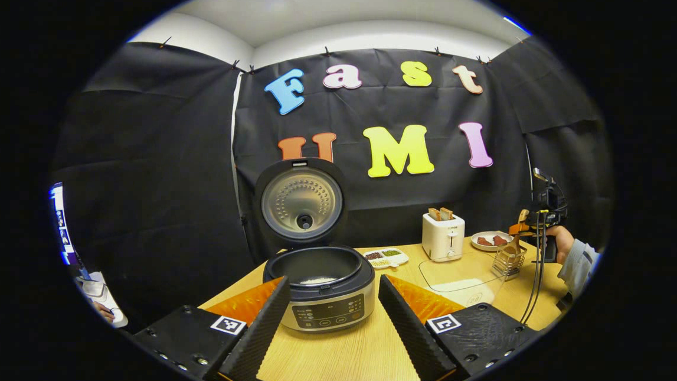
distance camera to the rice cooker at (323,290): 27 cm.
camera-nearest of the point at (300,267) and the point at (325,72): The point at (300,267).
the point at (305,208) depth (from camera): 47 cm.
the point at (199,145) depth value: 75 cm.
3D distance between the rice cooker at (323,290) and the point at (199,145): 95 cm.
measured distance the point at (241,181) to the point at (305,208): 69 cm.
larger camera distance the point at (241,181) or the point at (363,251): The point at (241,181).
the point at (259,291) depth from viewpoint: 11 cm.
